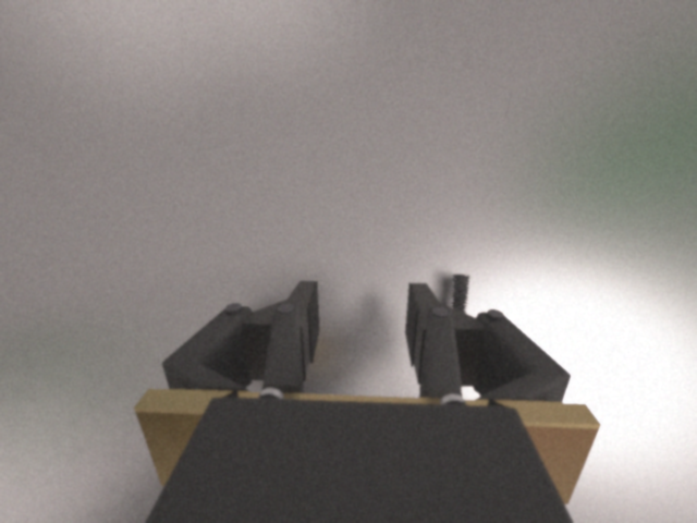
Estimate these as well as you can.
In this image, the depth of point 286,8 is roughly 16.2 centimeters.
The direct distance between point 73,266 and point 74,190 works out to 3.1 centimeters.
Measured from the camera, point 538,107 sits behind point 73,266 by 4.0 centimeters.
